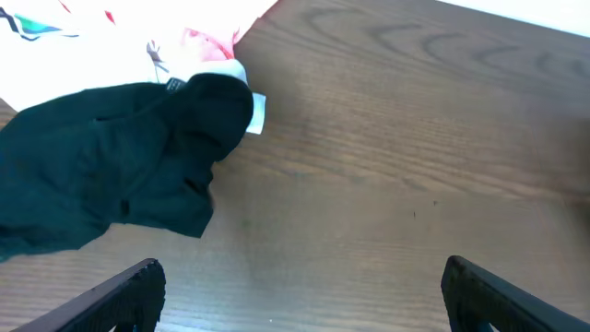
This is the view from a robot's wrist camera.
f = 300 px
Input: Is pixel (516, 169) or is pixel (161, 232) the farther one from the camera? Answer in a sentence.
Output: The more distant is pixel (516, 169).
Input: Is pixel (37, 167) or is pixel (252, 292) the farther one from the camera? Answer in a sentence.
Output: The more distant is pixel (252, 292).
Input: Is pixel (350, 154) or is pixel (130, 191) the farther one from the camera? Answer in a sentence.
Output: The more distant is pixel (350, 154).
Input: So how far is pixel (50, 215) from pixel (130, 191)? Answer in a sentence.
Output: The distance is about 67 mm.
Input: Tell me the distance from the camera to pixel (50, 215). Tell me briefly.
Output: About 267 mm from the camera.
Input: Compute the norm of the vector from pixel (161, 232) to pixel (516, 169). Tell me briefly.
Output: ~523 mm
